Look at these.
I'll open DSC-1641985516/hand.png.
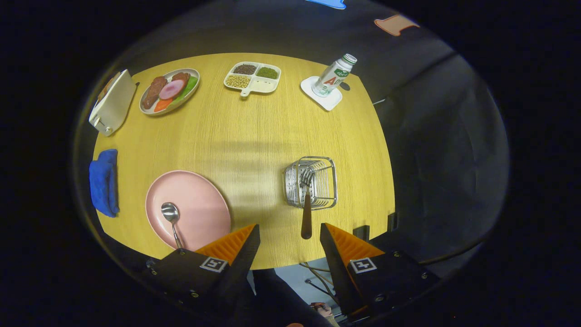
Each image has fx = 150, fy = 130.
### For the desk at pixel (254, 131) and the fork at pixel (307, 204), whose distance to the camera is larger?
The farther one is the desk.

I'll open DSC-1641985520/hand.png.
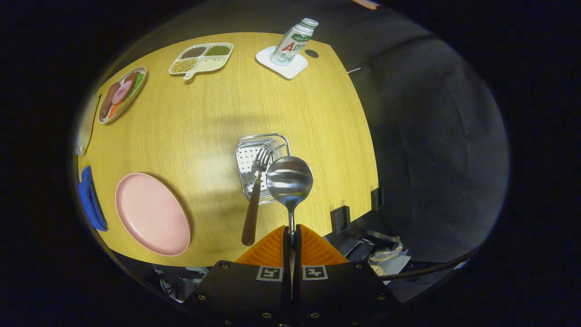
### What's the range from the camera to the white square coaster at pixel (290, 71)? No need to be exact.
34 cm or so.

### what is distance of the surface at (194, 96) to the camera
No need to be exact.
Depth: 24 cm.

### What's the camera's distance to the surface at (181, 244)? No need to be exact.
21 cm from the camera.

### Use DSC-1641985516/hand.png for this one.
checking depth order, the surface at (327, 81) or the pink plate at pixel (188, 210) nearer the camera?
The pink plate at pixel (188, 210), I think.

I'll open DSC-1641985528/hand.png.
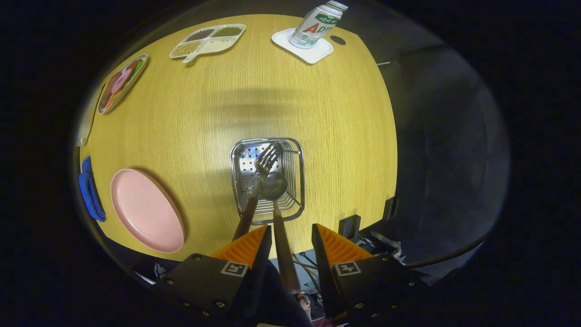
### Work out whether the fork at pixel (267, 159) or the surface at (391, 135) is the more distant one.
That would be the surface at (391, 135).

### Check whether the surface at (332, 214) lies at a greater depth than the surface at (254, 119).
Yep.

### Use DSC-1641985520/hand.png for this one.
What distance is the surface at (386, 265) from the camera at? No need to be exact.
Approximately 83 cm.

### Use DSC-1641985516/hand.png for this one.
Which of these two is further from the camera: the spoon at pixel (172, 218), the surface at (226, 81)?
I think the surface at (226, 81).

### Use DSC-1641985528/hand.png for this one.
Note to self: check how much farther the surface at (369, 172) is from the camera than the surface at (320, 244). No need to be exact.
26 cm, approximately.

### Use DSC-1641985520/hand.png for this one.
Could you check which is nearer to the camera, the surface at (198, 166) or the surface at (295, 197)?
Should be the surface at (295, 197).

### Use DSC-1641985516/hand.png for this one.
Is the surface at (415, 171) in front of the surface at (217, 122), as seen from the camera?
Nope.

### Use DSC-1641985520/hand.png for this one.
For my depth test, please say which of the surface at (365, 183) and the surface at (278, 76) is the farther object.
The surface at (365, 183) is the farther one.

